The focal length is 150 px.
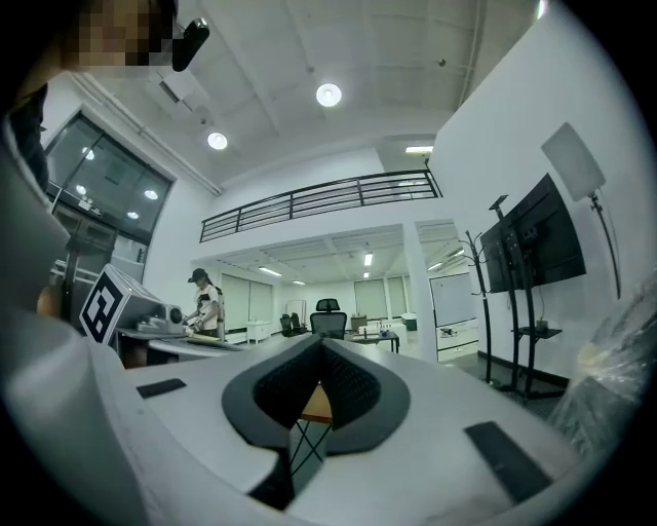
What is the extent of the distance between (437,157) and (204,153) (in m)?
6.023

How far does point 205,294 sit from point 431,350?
10.818 feet

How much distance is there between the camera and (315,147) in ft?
11.021

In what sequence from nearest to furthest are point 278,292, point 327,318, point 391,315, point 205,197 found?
1. point 327,318
2. point 205,197
3. point 391,315
4. point 278,292

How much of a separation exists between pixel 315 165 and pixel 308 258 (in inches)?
97.61

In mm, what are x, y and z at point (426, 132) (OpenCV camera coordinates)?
(2693, -3414, 2929)

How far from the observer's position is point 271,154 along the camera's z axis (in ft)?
12.033

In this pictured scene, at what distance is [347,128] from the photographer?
3.318 meters

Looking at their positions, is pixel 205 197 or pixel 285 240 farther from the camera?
pixel 205 197

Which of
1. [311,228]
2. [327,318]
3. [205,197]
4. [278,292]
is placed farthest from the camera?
[278,292]

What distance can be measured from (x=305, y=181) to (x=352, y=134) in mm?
1772

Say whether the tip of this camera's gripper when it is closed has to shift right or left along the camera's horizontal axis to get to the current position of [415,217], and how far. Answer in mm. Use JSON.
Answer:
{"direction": "right", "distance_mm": 1581}

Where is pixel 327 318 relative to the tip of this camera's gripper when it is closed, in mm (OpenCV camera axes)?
(60, 738, 1962)

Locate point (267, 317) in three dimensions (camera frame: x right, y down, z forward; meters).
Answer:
(-2.630, 2.612, 6.746)

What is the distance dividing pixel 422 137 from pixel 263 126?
4225mm

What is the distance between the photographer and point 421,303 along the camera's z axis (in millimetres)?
2077

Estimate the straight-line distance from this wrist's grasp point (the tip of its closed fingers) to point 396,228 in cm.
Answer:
287.3

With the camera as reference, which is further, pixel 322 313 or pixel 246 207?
pixel 246 207

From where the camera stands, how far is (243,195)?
391.9cm

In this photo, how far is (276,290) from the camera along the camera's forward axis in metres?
6.896

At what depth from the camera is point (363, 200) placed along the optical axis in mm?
2930

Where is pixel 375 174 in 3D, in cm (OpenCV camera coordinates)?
(109.2, -187.4, 298.1)

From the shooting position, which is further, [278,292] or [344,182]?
[278,292]

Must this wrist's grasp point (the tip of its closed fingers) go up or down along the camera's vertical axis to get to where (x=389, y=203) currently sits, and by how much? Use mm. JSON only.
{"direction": "up", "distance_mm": 1089}

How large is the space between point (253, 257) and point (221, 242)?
3.458 ft

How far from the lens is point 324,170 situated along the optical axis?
11.355 ft

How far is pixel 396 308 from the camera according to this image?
18.949 feet
